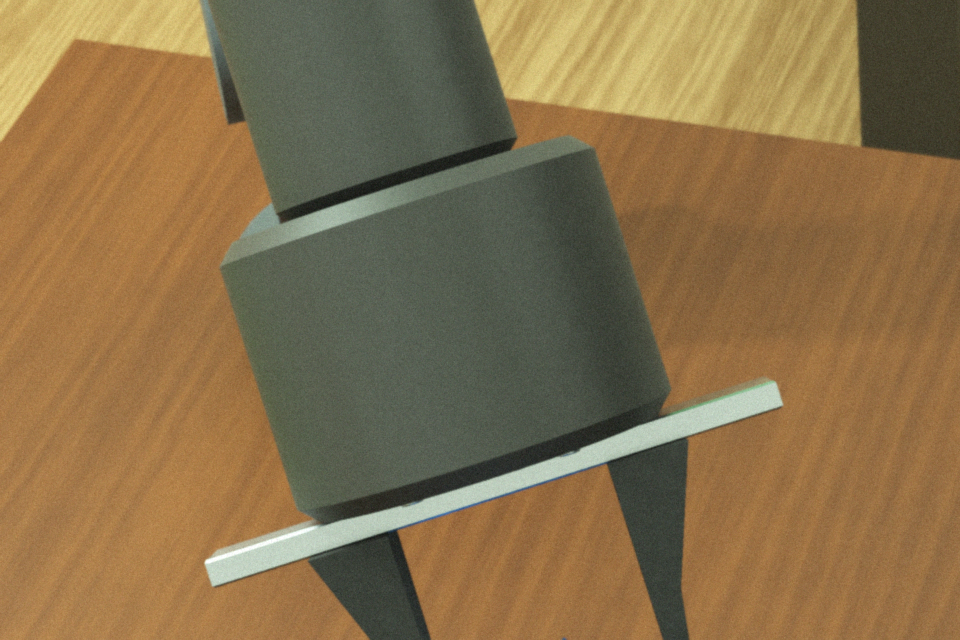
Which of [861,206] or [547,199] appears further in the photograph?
[861,206]

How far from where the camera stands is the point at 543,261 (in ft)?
2.094

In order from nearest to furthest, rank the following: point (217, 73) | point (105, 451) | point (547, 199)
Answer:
point (547, 199) → point (217, 73) → point (105, 451)

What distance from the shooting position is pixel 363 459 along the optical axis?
2.096ft

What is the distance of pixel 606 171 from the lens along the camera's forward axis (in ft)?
3.920

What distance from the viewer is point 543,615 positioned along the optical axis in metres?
1.028

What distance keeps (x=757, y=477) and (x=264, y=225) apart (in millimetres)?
204

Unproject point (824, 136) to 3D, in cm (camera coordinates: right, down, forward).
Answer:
(25.6, -13.6, 236.2)

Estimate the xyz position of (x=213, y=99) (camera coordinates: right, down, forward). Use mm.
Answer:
(-105, -87, 1254)

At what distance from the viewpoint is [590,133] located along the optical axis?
3.980ft

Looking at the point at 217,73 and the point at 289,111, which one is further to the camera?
the point at 217,73

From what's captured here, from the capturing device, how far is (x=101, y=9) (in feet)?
8.475

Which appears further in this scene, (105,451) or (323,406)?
(105,451)

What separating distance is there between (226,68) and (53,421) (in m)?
0.169

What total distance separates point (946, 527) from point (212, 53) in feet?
0.943

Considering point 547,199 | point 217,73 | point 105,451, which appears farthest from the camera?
point 105,451

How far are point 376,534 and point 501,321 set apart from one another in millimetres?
59

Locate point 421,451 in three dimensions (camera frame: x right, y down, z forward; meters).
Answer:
(-0.012, 0.026, 0.633)

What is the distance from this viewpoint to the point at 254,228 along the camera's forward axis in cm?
113.6

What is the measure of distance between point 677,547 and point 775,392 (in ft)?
0.125

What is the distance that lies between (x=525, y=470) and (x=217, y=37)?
0.387 meters

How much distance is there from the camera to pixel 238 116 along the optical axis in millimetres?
1044

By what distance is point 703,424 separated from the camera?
66.1 cm
